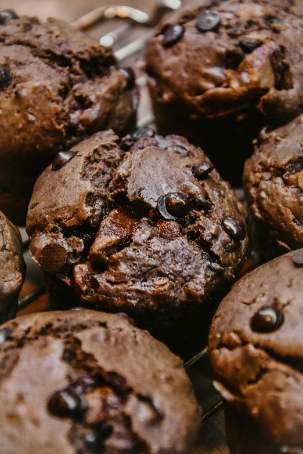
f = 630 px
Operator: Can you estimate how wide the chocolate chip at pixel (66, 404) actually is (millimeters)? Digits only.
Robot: 10
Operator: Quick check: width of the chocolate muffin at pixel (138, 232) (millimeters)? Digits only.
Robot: 76
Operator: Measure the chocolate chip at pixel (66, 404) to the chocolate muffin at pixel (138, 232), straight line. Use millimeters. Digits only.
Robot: 67
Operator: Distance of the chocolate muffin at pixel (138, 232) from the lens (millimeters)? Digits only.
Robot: 217
